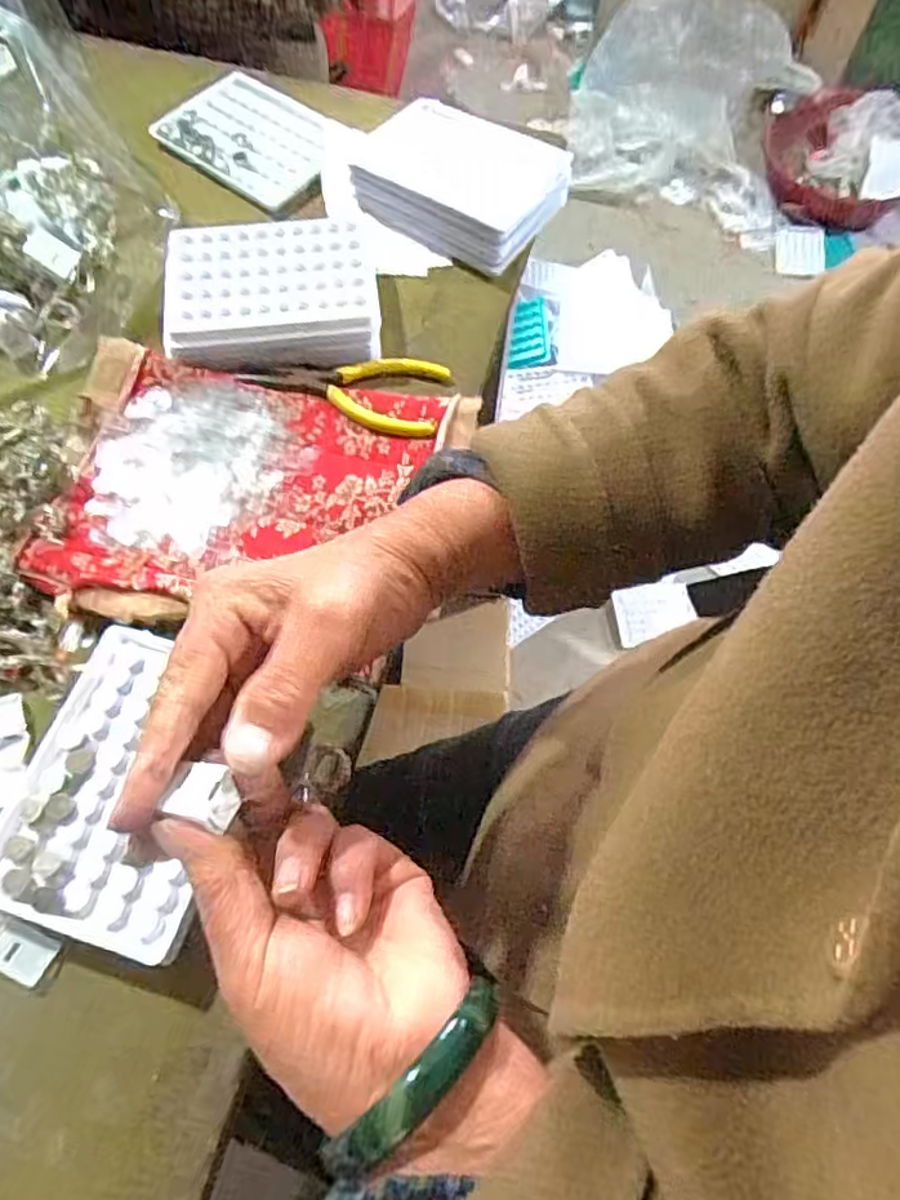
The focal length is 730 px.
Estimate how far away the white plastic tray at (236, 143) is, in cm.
54.0
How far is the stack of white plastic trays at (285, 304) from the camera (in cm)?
45.2
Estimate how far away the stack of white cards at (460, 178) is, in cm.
51.0
